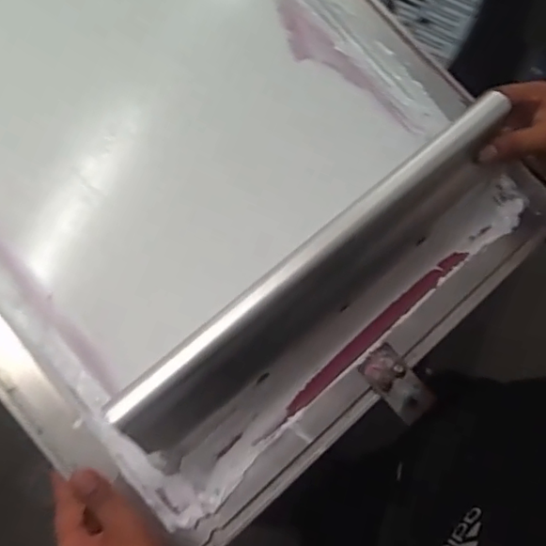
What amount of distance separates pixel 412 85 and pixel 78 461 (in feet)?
1.574

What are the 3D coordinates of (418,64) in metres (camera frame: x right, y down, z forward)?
(0.150, -0.215, 0.595)

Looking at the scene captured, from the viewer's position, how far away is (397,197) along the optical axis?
47.7 cm

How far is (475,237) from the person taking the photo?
1.935ft

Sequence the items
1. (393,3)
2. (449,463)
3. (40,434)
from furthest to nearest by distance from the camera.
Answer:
(393,3) → (449,463) → (40,434)

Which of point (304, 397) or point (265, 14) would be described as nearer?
point (304, 397)

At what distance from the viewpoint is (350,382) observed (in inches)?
20.68

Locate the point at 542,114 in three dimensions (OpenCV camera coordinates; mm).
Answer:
(232, -137, 498)

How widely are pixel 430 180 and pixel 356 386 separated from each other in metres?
0.193

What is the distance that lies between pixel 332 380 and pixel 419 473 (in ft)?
0.404

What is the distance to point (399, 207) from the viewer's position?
0.488m

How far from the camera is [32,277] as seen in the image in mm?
529

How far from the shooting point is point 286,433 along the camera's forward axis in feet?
1.649

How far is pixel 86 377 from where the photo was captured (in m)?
0.515

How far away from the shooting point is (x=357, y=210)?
1.506 feet

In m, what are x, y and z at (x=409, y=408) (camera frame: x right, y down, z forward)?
(0.123, 0.122, 0.521)

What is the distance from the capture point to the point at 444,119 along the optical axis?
59.3 centimetres

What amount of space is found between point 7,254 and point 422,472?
43.7 centimetres

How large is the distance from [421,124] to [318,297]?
0.816 feet

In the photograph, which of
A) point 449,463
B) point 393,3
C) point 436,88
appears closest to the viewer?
point 449,463

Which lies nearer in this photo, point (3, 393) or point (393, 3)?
point (3, 393)

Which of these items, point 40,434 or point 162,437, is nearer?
point 162,437

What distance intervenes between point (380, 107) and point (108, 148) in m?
0.284
